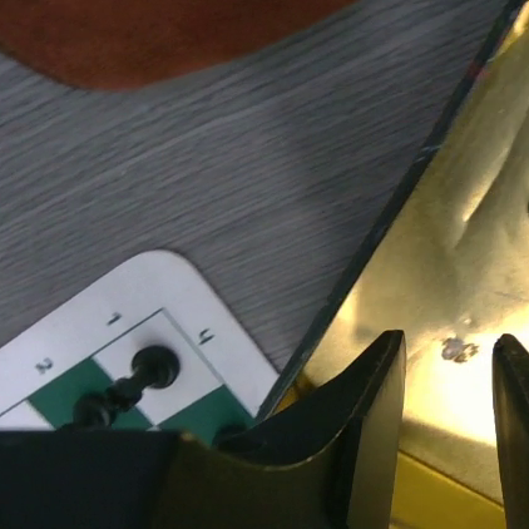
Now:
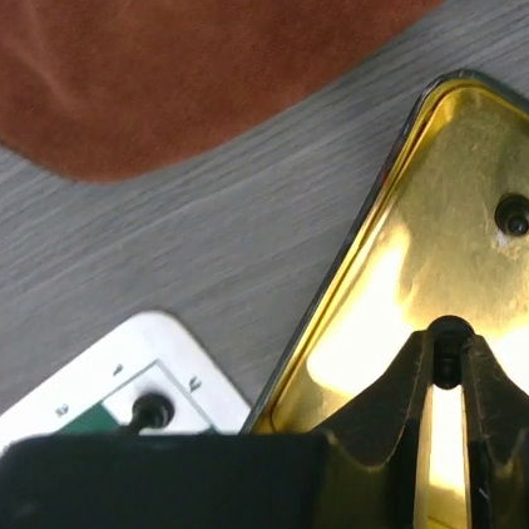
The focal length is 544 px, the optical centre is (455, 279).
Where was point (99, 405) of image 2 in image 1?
[90, 360]
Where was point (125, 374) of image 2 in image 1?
[124, 323]
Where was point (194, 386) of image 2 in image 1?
[206, 339]
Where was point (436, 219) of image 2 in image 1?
[502, 149]
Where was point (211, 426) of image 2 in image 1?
[223, 385]
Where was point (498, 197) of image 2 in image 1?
out of view
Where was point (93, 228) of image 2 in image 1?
[91, 149]
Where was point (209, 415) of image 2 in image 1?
[221, 372]
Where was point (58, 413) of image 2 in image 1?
[39, 368]
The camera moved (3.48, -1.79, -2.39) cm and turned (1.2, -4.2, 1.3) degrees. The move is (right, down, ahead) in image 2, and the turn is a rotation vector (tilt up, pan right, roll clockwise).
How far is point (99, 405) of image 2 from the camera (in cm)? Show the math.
In image 1: (90, 360)
Lens distortion: small
With the camera's turn undone = (90, 360) rotated by (-1.2, 4.2, -1.3) degrees = (146, 375)
Disparity in x = 146 - 99 = 47 px
Pixels from centre = 146 - 455 = -309 px
Depth = (focal length · move right - pixels from centre · move ahead) / disparity = (544 · 3.48 - (-309) · (-2.39)) / 47 = (1893.12 - 738.51) / 47 = 1154.61 / 47 = 24.6 cm
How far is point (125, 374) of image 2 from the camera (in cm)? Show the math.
In image 1: (124, 323)
Lens distortion: small
With the camera's turn undone = (124, 323) rotated by (-1.2, 4.2, -1.3) degrees = (177, 339)
Disparity in x = 177 - 125 = 52 px
Pixels from centre = 177 - 455 = -278 px
Depth = (focal length · move right - pixels from centre · move ahead) / disparity = (544 · 3.48 - (-278) · (-2.39)) / 52 = (1893.12 - 664.42) / 52 = 1228.7 / 52 = 23.6 cm
